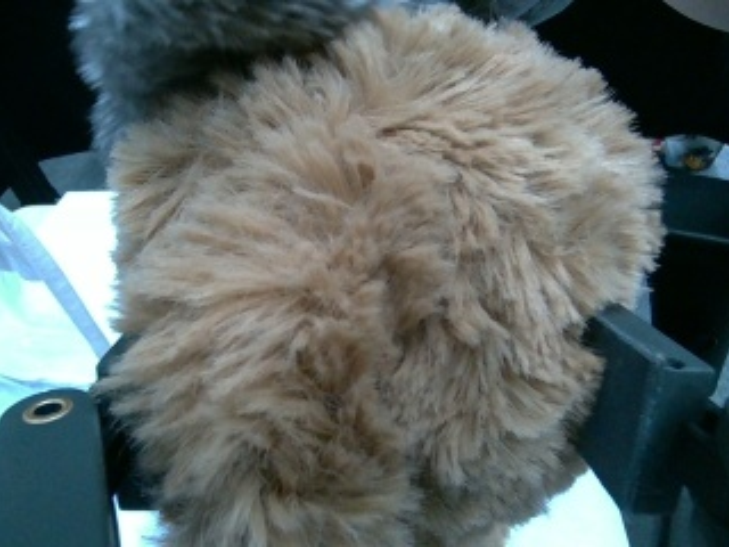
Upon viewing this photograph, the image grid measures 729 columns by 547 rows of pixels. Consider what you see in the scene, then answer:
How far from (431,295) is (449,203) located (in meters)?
0.01

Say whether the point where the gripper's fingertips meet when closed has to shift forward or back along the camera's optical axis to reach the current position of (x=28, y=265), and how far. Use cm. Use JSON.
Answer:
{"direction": "forward", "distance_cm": 11.4}

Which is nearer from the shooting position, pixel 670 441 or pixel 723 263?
pixel 670 441

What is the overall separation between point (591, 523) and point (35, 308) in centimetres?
44.4

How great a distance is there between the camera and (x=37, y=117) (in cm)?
138.4

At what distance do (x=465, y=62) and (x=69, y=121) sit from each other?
5.268ft

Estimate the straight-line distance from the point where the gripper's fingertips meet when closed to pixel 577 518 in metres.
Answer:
0.24

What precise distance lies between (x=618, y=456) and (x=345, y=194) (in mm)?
59

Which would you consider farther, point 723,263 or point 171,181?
point 723,263

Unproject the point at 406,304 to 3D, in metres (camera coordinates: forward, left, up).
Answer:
(0.071, -0.006, -0.004)

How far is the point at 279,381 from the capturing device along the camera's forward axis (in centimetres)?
6.6

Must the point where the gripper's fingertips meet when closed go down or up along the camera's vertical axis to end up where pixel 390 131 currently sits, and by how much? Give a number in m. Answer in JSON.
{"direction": "up", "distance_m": 0.029}

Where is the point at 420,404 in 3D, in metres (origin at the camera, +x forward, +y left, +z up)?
(0.072, -0.008, -0.019)

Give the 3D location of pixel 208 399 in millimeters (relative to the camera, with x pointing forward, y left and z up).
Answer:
(64, 21, -17)

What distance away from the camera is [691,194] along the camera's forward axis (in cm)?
39.3

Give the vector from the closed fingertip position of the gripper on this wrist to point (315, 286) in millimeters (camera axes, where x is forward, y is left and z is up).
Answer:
(-46, 9, 6)

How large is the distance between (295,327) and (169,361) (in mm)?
17

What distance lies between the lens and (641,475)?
0.256 feet

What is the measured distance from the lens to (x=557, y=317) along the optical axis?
3.00 inches

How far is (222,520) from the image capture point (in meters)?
0.07

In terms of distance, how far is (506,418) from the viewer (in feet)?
0.25

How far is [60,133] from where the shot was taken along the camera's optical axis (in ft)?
4.64

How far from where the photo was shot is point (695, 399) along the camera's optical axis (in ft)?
0.25

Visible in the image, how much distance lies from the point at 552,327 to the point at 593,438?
0.02 m
